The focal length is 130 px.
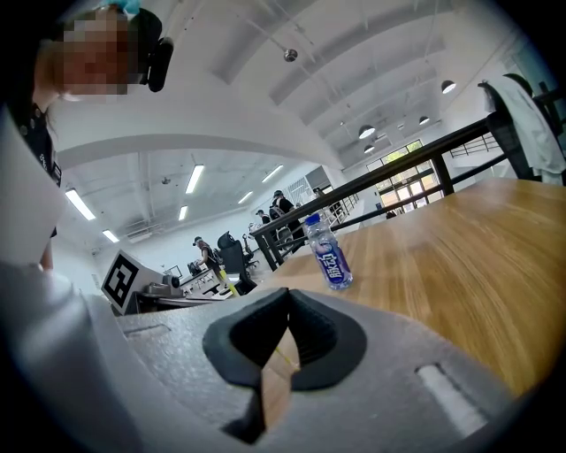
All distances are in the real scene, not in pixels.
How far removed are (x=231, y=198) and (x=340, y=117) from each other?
17.948 feet

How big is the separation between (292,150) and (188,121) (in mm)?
1933

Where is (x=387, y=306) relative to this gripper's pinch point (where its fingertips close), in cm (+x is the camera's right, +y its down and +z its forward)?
(20.4, 10.7, 8.6)

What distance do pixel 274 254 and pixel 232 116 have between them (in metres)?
2.02

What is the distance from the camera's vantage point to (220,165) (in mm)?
3981

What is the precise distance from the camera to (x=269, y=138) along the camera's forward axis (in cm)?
207.6

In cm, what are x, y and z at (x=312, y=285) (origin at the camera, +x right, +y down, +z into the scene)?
(9.2, 20.4, 40.9)

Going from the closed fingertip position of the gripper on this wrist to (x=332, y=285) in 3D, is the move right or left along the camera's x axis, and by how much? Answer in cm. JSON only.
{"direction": "right", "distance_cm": 13.4}

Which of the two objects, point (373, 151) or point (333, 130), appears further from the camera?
point (373, 151)

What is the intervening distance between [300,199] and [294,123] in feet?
9.70

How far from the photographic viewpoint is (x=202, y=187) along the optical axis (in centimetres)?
448.1

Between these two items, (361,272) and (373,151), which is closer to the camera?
(361,272)

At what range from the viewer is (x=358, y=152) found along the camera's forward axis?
551.0 cm

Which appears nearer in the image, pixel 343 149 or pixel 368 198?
pixel 343 149

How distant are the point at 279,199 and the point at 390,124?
6.14 meters

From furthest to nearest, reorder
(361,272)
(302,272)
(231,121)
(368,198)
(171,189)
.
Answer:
(368,198), (171,189), (231,121), (302,272), (361,272)

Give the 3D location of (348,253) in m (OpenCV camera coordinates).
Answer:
(0.256, 0.122, 0.495)

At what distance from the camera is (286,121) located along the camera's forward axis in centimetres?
285.6

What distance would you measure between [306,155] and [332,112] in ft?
7.52

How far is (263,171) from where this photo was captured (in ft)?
17.77

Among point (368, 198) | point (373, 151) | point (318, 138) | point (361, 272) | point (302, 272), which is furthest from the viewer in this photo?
point (368, 198)

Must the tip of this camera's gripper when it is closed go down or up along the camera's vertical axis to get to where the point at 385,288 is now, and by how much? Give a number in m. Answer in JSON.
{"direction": "down", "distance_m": 0.093}

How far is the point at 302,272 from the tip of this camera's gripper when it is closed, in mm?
465

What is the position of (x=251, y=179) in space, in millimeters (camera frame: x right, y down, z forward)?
(-1400, -1861, 5453)

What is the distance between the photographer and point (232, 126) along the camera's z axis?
1.53 meters

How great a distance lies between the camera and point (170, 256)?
4379 millimetres

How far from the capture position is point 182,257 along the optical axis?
4678mm
